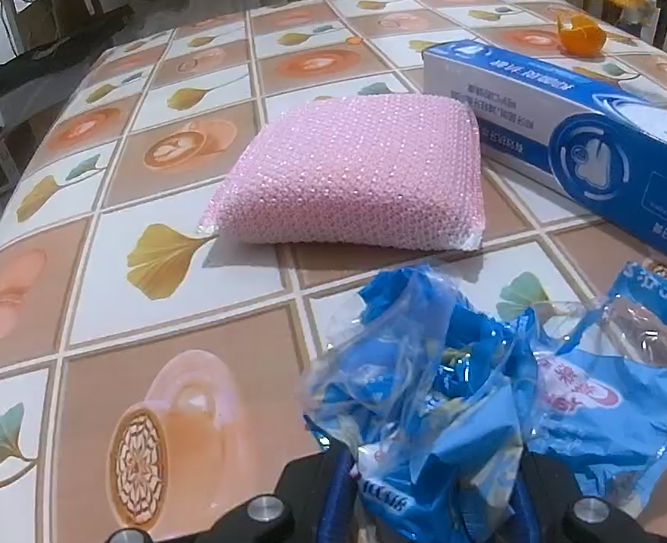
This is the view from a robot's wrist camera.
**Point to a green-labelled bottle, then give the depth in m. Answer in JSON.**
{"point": null, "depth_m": null}

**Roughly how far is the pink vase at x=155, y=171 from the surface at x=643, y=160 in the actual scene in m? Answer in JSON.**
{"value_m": null}

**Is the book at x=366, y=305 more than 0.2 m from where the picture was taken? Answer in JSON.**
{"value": null}

